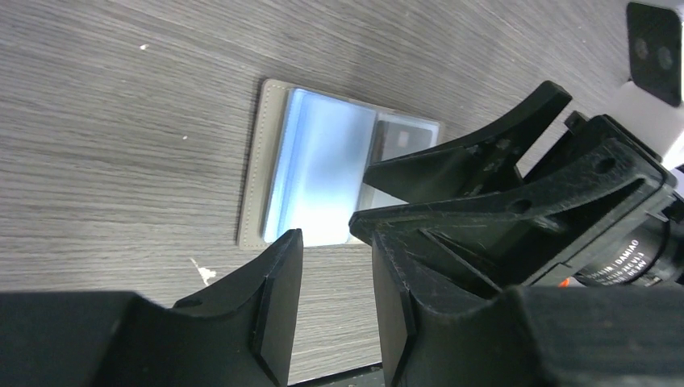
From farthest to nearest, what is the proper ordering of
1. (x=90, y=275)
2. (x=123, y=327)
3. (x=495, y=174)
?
(x=495, y=174)
(x=90, y=275)
(x=123, y=327)

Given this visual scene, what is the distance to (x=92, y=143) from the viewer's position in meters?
0.160

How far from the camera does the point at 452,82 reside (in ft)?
0.941

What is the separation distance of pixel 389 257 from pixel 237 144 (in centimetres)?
12.7

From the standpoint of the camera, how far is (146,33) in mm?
161

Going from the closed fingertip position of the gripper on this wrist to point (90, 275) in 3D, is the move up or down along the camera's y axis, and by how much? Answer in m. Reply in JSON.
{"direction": "down", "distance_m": 0.023}

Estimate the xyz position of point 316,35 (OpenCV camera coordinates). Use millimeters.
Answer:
(-15, -96, 208)

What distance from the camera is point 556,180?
0.141 m

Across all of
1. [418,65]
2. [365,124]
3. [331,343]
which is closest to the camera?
[365,124]

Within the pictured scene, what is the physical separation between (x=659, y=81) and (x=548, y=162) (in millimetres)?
57

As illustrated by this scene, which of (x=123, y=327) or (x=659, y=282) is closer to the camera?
(x=123, y=327)

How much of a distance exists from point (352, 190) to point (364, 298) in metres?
0.105

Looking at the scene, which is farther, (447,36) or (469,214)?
(447,36)

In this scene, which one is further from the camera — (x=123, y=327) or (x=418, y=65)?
(x=418, y=65)

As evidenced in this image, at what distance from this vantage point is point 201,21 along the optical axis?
0.172 metres

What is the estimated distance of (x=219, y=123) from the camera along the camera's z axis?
190 millimetres

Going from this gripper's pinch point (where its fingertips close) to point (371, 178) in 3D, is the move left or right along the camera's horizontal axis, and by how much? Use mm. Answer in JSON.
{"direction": "right", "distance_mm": 22}

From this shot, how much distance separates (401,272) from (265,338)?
0.130 feet

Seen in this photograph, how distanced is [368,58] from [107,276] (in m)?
0.201

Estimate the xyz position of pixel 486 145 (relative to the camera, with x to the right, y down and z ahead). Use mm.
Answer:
(83, -28, 198)

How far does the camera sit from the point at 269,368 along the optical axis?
0.083 m

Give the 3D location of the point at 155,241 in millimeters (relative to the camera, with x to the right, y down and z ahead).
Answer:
(-101, 26, 188)

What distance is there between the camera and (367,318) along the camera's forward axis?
30.7cm

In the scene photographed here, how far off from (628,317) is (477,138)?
0.597ft

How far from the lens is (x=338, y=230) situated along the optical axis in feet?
0.818

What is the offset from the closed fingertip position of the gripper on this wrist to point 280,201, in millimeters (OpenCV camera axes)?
(-36, -14, 72)

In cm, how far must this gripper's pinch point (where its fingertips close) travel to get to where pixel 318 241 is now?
9.5
